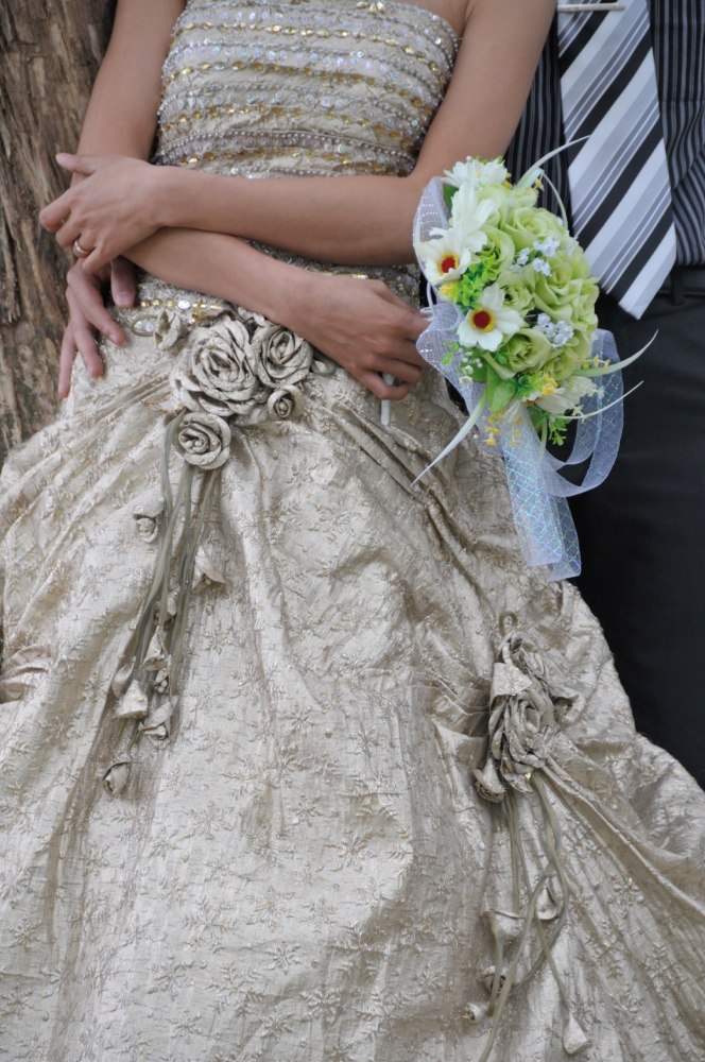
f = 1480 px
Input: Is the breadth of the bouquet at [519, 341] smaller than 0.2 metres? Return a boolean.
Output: True
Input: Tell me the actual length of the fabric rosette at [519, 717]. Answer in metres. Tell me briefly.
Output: The actual length of the fabric rosette at [519, 717] is close to 0.15 metres.
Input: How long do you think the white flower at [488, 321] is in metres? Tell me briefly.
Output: Taking its longest dimension, the white flower at [488, 321] measures about 0.06 metres.
